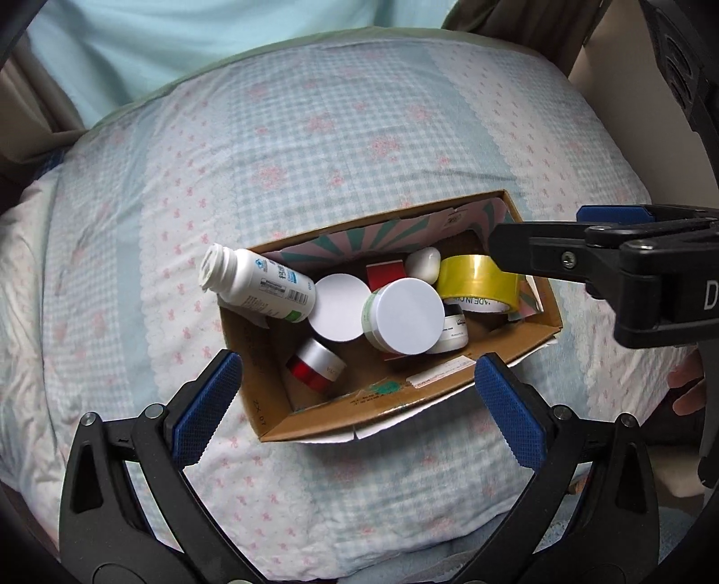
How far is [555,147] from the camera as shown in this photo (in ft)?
1.335

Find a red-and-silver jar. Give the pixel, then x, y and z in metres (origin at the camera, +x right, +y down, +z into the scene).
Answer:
[316, 362], at (-0.042, 0.085, 0.258)

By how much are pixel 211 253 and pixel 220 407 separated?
6.03 inches

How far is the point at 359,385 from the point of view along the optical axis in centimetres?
29.8

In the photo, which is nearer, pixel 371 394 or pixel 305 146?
pixel 371 394

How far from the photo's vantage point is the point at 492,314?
0.320 metres

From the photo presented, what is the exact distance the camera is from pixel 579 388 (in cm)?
29.6

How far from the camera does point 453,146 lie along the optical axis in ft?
1.269

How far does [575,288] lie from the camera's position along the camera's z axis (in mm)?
342

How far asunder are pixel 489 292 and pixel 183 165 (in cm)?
47.9

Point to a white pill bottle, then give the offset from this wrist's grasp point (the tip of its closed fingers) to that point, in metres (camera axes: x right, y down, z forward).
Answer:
(255,283), offset (-0.083, -0.028, 0.082)

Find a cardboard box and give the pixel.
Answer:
(288, 418)

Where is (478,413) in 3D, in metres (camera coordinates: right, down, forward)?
(0.150, 0.175, 0.293)

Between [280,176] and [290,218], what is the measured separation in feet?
0.230

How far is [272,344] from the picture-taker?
0.303 metres

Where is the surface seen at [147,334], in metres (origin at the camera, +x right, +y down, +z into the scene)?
(-0.301, 0.085, 0.300)

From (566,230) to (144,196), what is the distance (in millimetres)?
529

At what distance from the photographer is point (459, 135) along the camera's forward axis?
395 millimetres

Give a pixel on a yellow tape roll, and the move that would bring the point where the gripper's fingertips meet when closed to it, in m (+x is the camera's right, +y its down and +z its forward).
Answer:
[477,283], offset (0.113, -0.026, 0.118)

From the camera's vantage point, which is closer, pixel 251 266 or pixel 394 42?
pixel 251 266

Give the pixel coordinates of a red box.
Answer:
[385, 271]

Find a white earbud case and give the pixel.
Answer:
[425, 264]

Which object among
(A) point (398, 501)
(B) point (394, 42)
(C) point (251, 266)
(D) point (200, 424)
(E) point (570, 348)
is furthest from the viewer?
(B) point (394, 42)
